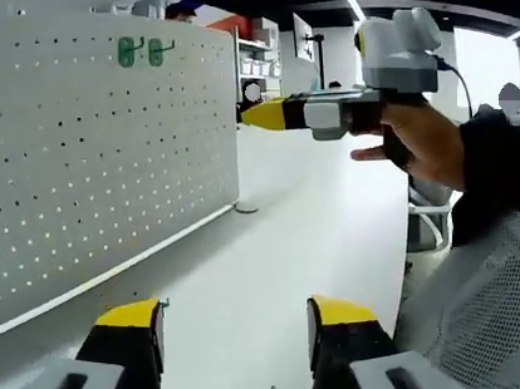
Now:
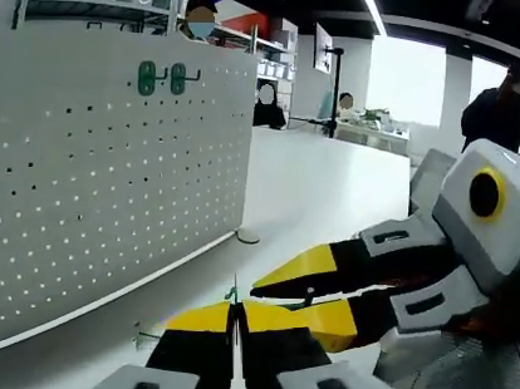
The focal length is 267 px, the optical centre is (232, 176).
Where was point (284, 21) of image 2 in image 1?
[263, 20]
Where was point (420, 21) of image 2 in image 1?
[397, 1]
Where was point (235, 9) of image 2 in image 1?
[214, 14]
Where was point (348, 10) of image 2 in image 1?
[324, 0]
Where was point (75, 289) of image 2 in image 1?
[72, 265]
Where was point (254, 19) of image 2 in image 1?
[233, 21]
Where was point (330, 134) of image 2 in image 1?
hidden
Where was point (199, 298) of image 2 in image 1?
[196, 270]
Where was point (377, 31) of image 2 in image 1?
[356, 17]
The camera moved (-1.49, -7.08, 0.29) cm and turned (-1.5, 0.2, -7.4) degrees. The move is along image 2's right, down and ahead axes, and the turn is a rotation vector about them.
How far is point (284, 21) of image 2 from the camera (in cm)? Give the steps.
Same point in image 1: (263, 20)
Lens distortion: too large to triangulate
Depth by eye ≈ 427.0 cm
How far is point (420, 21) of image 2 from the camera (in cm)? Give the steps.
Same point in image 1: (397, 1)
Lens distortion: too large to triangulate
Depth by eye ≈ 325.3 cm
